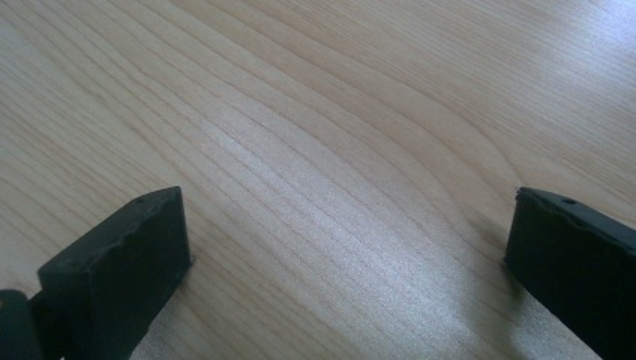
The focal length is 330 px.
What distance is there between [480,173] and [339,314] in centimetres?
6.5

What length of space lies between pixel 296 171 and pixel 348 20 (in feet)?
0.254

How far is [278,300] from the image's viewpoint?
0.091 meters

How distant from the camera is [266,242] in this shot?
0.098 metres

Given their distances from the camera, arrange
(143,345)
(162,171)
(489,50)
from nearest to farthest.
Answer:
1. (143,345)
2. (162,171)
3. (489,50)

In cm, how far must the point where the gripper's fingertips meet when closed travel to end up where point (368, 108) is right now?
3.5

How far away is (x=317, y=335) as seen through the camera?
8.7 centimetres

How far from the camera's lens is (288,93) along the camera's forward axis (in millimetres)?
123

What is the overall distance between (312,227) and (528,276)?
0.058 meters

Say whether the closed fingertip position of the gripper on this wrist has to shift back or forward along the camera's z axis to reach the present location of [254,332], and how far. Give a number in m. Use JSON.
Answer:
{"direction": "back", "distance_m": 0.025}

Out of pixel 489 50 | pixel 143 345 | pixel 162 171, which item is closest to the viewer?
pixel 143 345

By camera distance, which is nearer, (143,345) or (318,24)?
(143,345)

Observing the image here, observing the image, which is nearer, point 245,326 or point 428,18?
point 245,326

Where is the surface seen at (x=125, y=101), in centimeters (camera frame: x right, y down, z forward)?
(-7.2, -3.0, 12.2)

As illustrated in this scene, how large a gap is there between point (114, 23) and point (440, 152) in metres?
0.146

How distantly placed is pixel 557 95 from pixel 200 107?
0.442ft

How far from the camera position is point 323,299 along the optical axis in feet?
0.299

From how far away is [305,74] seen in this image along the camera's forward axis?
0.128 metres

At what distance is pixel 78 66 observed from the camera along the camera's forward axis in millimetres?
130

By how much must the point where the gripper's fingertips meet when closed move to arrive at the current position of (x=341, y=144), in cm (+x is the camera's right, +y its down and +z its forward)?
(-0.1, -1.9, 0.1)

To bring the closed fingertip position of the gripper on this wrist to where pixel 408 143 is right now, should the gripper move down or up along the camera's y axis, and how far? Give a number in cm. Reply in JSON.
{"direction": "up", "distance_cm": 1.9}

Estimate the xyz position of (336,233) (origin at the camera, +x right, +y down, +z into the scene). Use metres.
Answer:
(0.006, 0.016, 0.100)

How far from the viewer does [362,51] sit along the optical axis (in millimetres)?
133

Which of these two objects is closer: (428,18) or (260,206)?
(260,206)

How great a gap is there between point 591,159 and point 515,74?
42mm

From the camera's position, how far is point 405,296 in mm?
92

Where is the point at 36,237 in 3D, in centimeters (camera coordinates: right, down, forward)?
(-8.6, 1.8, 9.9)
